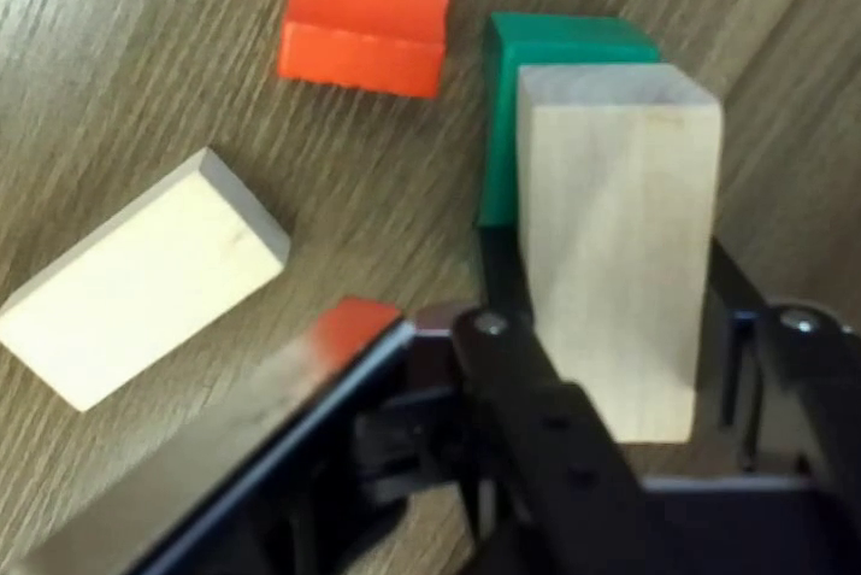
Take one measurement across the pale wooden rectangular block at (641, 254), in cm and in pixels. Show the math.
Physical size: about 3.1 cm
Edge pixels: (523, 254), (708, 254)
Apparent size = 708 - 523 = 185 px
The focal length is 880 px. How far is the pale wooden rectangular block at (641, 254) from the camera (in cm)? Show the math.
Depth = focal length * physical size / apparent size = 880 * 3.1 / 185 = 14.7 cm
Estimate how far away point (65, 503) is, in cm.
22.7
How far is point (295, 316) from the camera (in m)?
0.21
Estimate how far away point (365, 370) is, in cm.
11.8
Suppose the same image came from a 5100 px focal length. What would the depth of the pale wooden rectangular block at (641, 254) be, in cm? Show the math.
Depth = focal length * physical size / apparent size = 5100 * 3.1 / 185 = 85.5 cm
